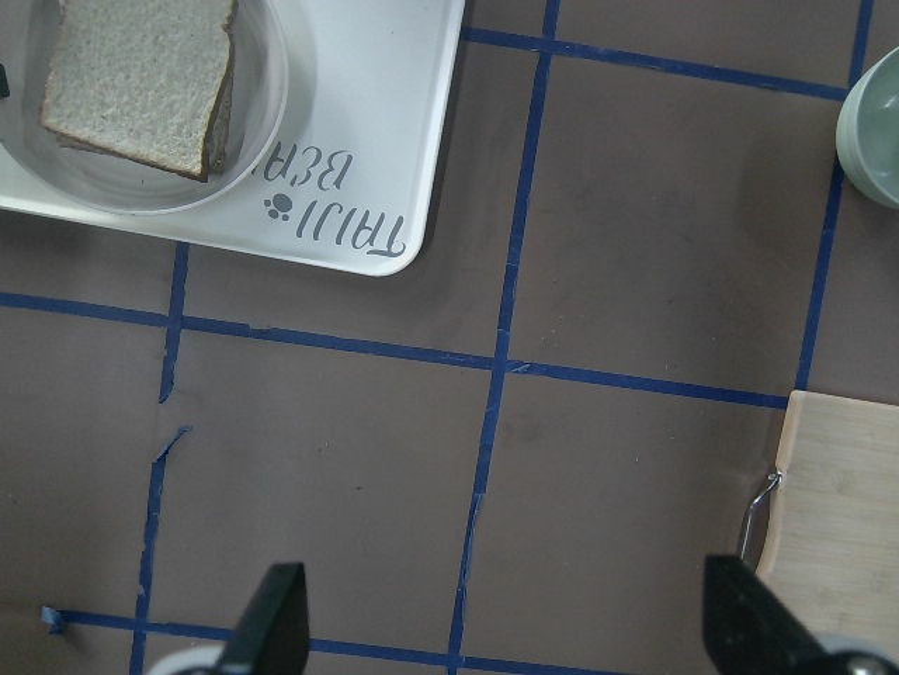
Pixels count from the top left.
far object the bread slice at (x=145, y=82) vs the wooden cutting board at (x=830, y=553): the wooden cutting board
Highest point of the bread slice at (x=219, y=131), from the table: 25 millimetres
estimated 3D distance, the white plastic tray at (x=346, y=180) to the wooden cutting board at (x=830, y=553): 465 millimetres
